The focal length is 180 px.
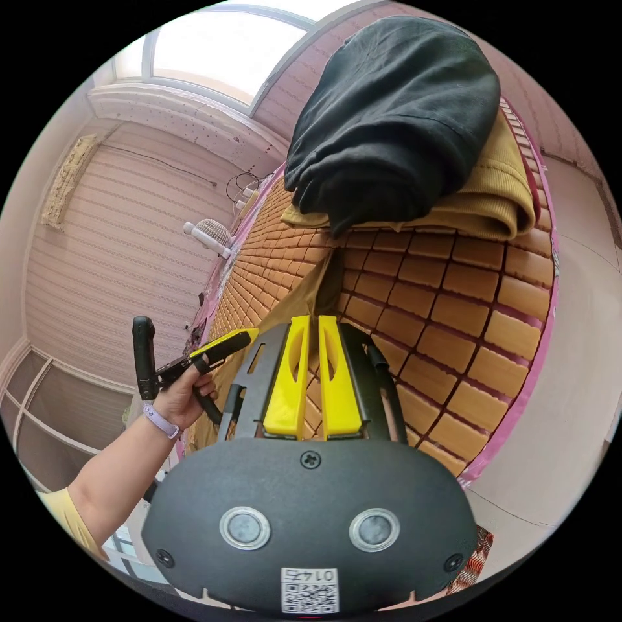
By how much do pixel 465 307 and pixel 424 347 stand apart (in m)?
0.044

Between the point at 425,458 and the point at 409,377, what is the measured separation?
0.310 ft

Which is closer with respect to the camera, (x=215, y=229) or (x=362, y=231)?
(x=362, y=231)

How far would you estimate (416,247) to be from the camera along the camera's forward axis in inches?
5.85

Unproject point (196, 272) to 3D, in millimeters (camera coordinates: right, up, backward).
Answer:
(-1216, 457, -1660)

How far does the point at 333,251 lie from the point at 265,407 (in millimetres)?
211

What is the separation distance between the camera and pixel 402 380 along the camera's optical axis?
0.129 m

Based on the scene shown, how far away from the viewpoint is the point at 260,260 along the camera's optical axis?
481 millimetres

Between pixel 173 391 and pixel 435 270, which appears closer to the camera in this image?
pixel 435 270

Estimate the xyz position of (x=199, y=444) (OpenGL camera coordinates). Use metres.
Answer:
(-0.472, -0.538, -0.566)

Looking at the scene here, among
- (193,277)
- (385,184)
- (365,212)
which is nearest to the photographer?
(385,184)

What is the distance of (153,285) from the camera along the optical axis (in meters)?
1.448

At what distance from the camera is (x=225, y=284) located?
0.818 meters

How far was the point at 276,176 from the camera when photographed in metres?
0.745

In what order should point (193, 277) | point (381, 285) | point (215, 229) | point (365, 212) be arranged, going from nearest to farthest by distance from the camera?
point (365, 212)
point (381, 285)
point (215, 229)
point (193, 277)

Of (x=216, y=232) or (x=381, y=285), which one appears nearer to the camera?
(x=381, y=285)

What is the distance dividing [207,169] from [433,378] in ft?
7.641

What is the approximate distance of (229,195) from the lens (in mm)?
1579

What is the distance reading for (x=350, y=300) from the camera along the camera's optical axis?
0.641ft

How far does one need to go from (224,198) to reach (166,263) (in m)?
0.906

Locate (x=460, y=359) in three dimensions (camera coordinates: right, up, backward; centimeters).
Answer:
(10.3, -3.1, -10.0)

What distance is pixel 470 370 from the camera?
0.092m

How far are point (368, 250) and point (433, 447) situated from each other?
0.651 ft
